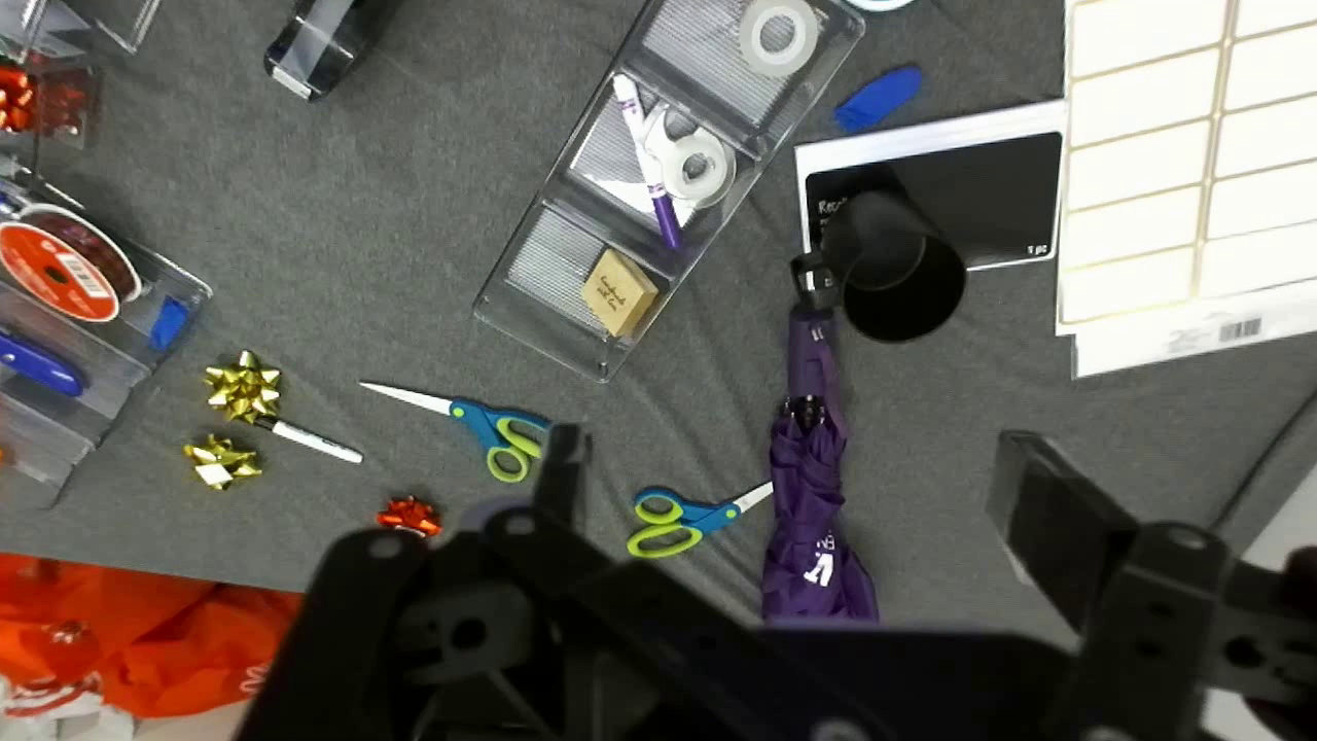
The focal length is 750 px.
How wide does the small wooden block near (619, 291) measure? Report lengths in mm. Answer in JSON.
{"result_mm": 56}
